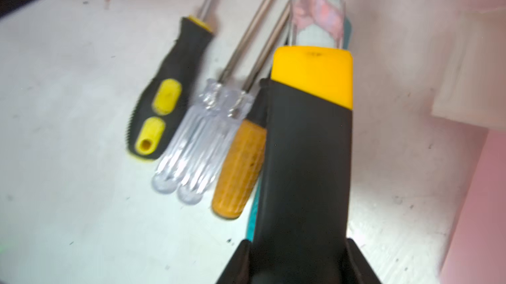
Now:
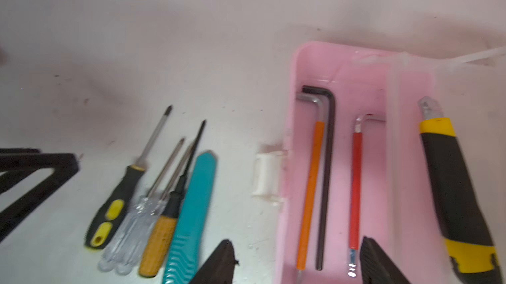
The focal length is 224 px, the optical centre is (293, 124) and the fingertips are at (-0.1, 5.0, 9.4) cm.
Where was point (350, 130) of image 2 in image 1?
out of view
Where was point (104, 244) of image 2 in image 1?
[157, 153]
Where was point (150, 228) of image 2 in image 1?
[228, 140]
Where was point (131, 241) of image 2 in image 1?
[198, 154]
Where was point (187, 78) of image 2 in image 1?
out of view
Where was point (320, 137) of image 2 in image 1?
out of view
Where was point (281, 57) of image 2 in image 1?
out of view
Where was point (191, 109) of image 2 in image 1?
out of view
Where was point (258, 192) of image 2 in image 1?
[439, 107]
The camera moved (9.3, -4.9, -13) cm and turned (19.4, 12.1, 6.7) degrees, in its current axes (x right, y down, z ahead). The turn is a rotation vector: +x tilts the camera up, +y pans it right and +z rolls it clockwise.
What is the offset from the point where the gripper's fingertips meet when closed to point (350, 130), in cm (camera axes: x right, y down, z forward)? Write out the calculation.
Match in image 1: out of view, so can't triangulate
Estimated depth: about 29.0 cm
Right of the camera = (x - centre x) * depth / focal length = (350 - 293) * 29.0 / 224 = 7.4 cm
Down from the camera = (y - centre y) * depth / focal length = (130 - 124) * 29.0 / 224 = 0.8 cm
From the fingertips = (right, down, depth) - fingertips = (7.4, 0.8, 29.0) - (-0.1, 5.0, 9.4) = (7.5, -4.2, 19.6) cm
Would closing now pinch that exact spot? no
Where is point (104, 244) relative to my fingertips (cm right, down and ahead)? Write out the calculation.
Match in image 1: (157, 153)
Lens distortion: small
Corrected for the turn = (157, 153) rotated by (-19.4, -12.1, -6.7) degrees = (65, 278)
Shift in x = 65 - 104 = -39 px
Pixels from centre = 65 - 293 = -228 px
Depth = (focal length * move right - pixels from centre * move ahead) / shift = (224 * 9.3 - (-228) * (-13)) / (-39) = (2083.2 - 2964) / (-39) = -880.8 / (-39) = 22.6 cm
Right of the camera: about -19.1 cm
Down from the camera: about 11.4 cm
From the fingertips = (right, down, depth) - fingertips = (-19.1, 11.4, 22.6) - (-0.1, 5.0, 9.4) = (-19.0, 6.4, 13.2) cm
Would closing now pinch that exact spot? no
